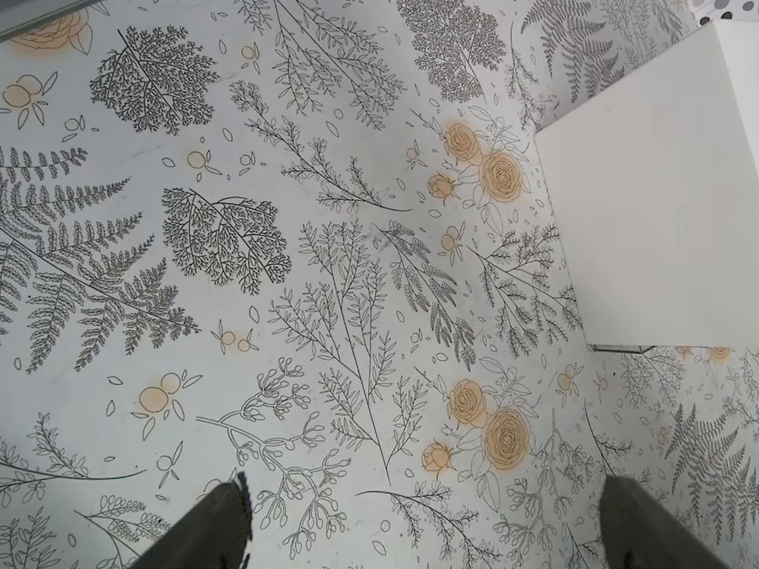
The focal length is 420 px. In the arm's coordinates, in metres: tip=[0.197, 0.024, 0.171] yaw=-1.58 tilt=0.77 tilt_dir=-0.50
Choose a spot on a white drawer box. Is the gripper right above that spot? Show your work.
White drawer box: at (720, 189)
Where the gripper would land: (298, 406)
Error right in the picture ≈ 0.200 m
Error up in the picture ≈ 0.112 m
Picture right, in the arm's axes = (cos(yaw), sin(yaw)) = (cos(-1.58), sin(-1.58)) = (-0.009, -1.000)
Picture up, in the arm's axes = (-sin(yaw), cos(yaw)) = (1.000, -0.009)
Move = error right * picture right + error up * picture up = 0.200 * (-0.009, -1.000) + 0.112 * (1.000, -0.009) = (0.110, -0.201) m
New position = tip + move = (0.197, 0.024) + (0.110, -0.201) = (0.307, -0.177) m
Length of the move = sqrt(0.110^2 + (-0.201)^2) = 0.229 m
Lined up (within 0.02 m)? 0.229 >= 0.02, so no
